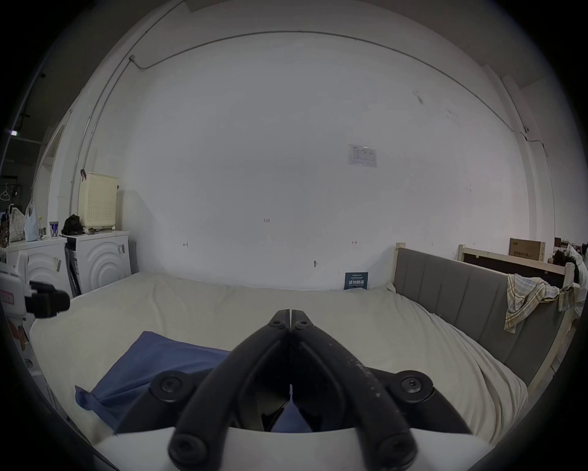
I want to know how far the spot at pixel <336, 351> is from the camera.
6.3 cm
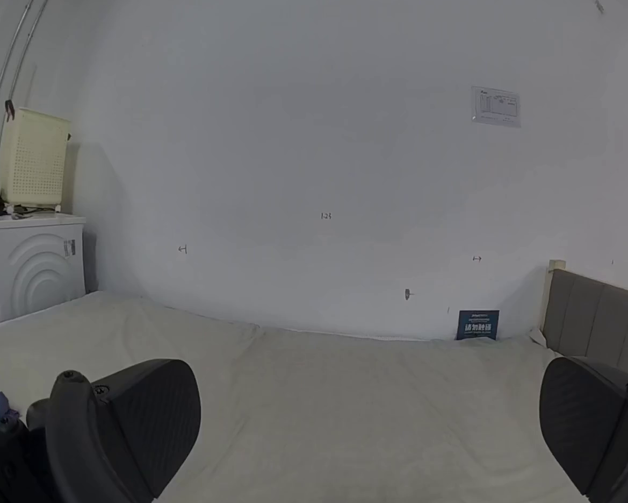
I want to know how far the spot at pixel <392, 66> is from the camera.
105.0 cm
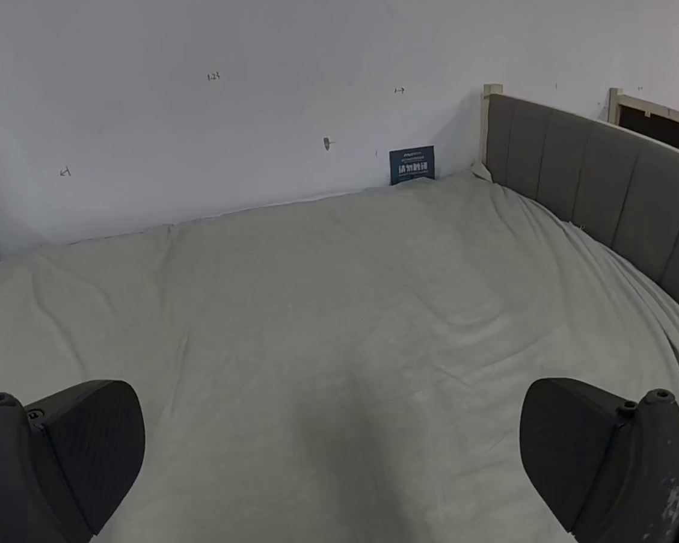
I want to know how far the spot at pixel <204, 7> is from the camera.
76.5 cm
